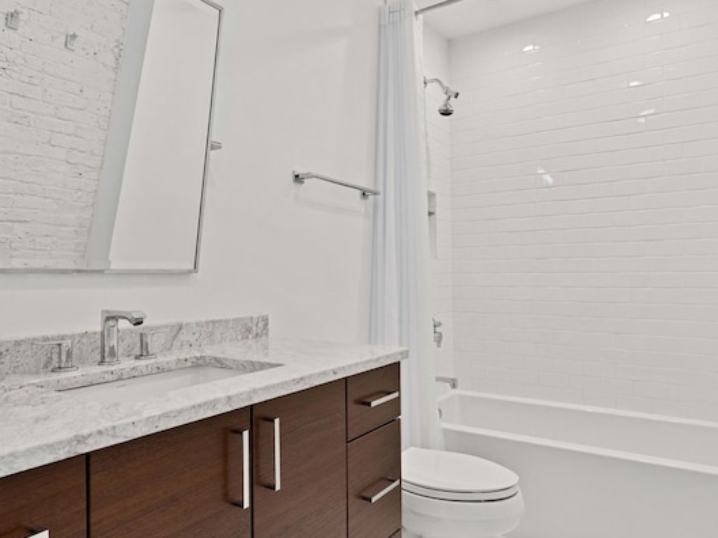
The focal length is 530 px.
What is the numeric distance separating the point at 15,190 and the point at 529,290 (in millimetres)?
2695

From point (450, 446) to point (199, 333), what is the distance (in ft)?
4.79

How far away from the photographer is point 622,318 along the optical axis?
2.90 meters

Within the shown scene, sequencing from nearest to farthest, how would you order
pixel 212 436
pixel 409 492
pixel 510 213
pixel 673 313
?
pixel 212 436
pixel 409 492
pixel 673 313
pixel 510 213

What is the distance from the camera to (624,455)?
213cm

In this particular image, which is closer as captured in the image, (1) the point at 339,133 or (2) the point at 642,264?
(1) the point at 339,133

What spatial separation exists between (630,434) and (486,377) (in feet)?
2.89

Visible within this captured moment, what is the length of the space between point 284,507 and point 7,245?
836 mm

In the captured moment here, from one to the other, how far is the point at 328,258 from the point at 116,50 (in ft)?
3.66

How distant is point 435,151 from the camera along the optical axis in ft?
10.8

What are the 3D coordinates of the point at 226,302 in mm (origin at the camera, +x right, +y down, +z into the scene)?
(-435, 110, 1741)

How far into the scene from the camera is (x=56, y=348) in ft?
4.00

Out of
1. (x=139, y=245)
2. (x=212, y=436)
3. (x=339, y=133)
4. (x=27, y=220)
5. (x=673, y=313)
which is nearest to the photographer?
(x=212, y=436)

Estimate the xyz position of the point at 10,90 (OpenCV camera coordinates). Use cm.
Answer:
(-76, -39, 117)

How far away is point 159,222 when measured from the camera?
1525 millimetres

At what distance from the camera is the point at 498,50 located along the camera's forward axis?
3.33 metres

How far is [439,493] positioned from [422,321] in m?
0.77

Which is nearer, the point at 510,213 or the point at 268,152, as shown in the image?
the point at 268,152

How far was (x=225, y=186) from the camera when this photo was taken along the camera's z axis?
1744 millimetres

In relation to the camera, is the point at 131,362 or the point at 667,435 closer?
the point at 131,362

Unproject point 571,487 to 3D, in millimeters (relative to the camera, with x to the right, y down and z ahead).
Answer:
(893, 916, 2211)

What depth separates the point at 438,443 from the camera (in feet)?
7.71

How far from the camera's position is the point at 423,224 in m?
2.39
